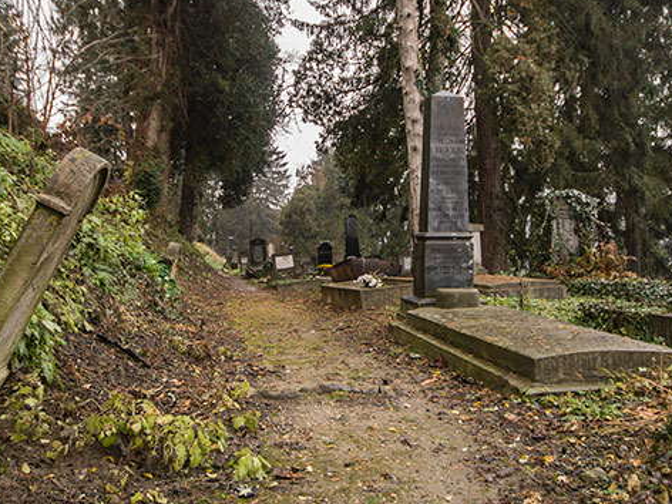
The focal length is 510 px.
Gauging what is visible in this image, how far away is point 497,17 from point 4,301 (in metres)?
13.2

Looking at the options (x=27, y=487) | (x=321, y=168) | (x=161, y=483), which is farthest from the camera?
(x=321, y=168)

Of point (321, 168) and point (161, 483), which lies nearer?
point (161, 483)

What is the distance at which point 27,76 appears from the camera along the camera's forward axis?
5.84 meters

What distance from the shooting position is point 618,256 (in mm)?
11794

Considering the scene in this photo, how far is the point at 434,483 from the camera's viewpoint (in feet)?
9.32

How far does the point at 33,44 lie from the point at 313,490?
18.6 feet

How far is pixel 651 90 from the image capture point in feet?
51.8

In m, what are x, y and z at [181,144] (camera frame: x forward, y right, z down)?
(18.30, -5.62, -3.88)

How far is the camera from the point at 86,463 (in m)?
2.36

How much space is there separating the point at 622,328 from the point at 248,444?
6450mm

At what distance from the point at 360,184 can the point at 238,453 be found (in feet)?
46.3

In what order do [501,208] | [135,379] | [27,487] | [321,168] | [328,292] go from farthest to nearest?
[321,168]
[501,208]
[328,292]
[135,379]
[27,487]

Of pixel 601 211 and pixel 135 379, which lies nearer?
pixel 135 379

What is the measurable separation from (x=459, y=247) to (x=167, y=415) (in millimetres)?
5358

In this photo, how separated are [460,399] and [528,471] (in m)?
1.39

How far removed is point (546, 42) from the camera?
40.0ft

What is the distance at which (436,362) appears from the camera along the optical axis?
5.57 meters

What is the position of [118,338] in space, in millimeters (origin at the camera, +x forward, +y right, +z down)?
(4305, -1868, 743)

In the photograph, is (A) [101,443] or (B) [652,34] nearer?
(A) [101,443]

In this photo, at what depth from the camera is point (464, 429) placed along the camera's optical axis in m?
3.67

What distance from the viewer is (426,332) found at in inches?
249

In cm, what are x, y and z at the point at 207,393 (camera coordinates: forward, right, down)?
(369, -95, 104)
